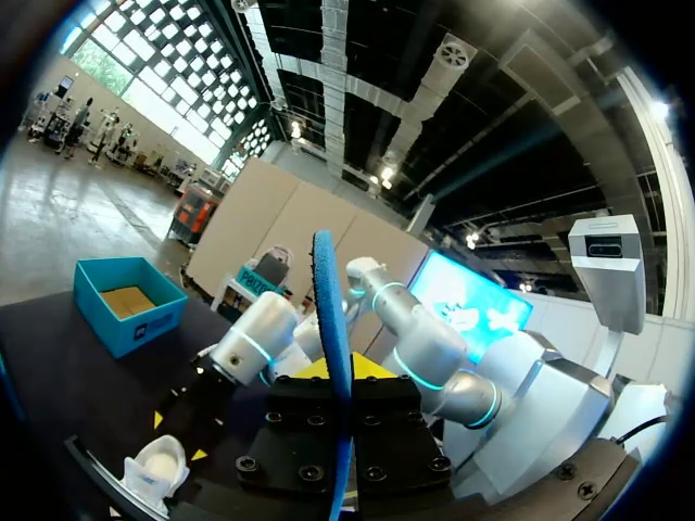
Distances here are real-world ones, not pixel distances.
How far are point (261, 162) and point (404, 73) from each other? Roughly is fine. Answer: 3.1m
How far are point (468, 313) and point (312, 216) from each other? Roughly is fine. Answer: 1.8m
How far are point (427, 192) and point (332, 98) from each other? Roughly is fine. Answer: 4.0m
Pick the farther one: point (261, 162) or point (468, 313). Answer: point (261, 162)
